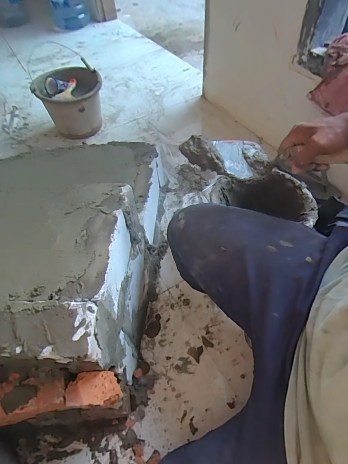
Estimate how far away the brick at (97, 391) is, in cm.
45.3
